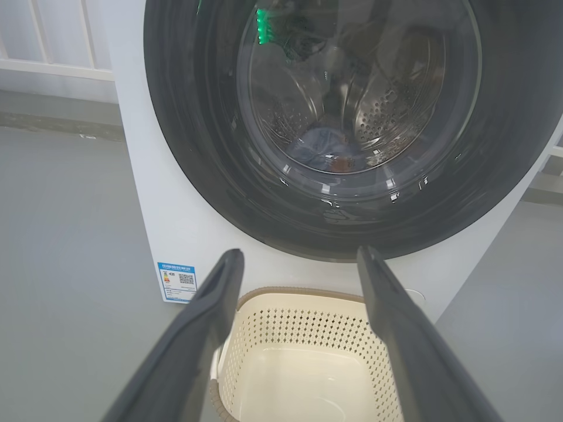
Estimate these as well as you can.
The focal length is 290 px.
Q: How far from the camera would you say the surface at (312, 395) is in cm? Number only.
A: 49.1
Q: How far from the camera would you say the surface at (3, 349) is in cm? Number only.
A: 50.7
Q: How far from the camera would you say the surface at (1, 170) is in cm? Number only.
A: 83.6
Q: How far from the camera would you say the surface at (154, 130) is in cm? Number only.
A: 39.1
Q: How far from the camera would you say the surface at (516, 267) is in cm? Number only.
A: 80.9
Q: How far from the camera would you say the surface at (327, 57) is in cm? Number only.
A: 35.8
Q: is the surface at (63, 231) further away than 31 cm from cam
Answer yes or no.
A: yes
